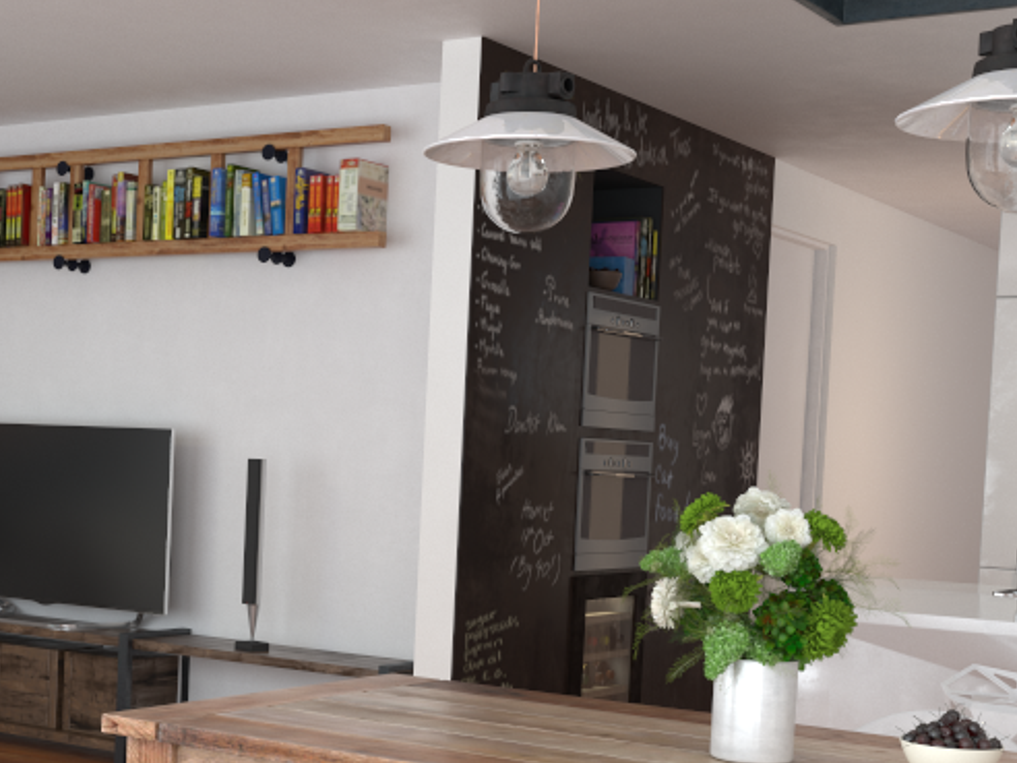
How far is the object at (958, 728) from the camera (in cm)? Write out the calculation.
Opposite edges: (902, 733), (1002, 744)
Actual size ≈ 15.0 cm
Size in pixels = sqrt((1002 - 902)^2 + (744 - 733)^2) = 101 px
Focal length ≈ 1830 px
Depth = focal length * actual size / size in pixels = 1830 * 15.0 / 101 = 271.8 cm
